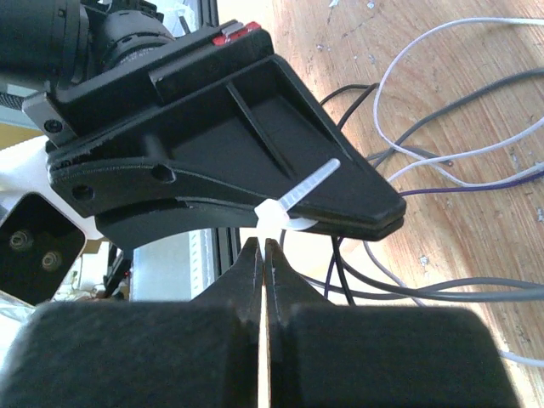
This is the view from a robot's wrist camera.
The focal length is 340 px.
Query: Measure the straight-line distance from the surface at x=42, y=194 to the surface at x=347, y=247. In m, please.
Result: About 0.164 meters, straight-line.
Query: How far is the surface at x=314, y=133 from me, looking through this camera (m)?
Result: It's 0.123 meters away.
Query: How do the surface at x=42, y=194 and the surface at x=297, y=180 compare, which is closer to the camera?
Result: The surface at x=297, y=180.
